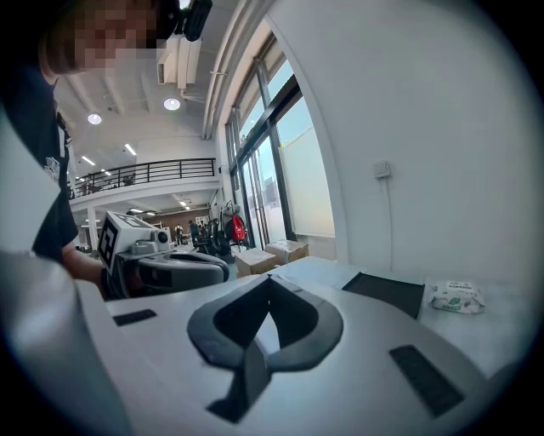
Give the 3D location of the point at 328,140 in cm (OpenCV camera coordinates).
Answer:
(40.9, -52.8, 80.9)

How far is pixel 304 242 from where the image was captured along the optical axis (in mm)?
1895

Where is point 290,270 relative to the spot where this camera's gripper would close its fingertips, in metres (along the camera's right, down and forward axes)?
(0.122, 0.304, 0.654)

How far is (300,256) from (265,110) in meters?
2.24

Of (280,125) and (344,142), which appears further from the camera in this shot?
(280,125)

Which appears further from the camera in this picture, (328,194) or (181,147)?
(181,147)

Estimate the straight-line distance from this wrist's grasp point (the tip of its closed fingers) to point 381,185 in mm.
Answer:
811

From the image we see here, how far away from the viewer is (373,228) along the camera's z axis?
0.65 m

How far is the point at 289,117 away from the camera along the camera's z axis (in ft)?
5.23

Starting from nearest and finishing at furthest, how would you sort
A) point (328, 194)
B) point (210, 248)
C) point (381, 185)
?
1. point (381, 185)
2. point (328, 194)
3. point (210, 248)

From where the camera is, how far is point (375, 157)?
0.58 m

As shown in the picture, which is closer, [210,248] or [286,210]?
[286,210]

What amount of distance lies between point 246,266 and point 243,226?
2.08m

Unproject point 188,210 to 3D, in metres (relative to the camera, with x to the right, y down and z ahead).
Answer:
(-3.350, -0.103, 4.627)

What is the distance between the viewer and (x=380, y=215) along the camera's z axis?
61.0 centimetres

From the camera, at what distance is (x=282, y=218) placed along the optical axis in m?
2.07

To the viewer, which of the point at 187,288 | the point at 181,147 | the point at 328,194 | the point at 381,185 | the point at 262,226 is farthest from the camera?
the point at 181,147

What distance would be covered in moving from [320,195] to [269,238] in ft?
4.75

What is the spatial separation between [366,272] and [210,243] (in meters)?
3.31

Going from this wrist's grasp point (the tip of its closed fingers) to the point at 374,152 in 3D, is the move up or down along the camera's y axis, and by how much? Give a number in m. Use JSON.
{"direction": "up", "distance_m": 0.398}

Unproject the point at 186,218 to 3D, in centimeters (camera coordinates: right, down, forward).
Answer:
(-339.9, 20.3, 457.8)

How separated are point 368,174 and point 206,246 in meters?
3.42

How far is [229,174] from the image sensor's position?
4.13 meters

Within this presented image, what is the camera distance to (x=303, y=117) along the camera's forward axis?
139.4cm

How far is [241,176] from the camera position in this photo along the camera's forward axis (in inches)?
132.54

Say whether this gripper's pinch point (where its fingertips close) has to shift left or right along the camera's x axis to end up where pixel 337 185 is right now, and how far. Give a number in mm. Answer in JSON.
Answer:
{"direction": "right", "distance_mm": 459}

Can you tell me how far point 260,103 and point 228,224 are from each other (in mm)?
3014
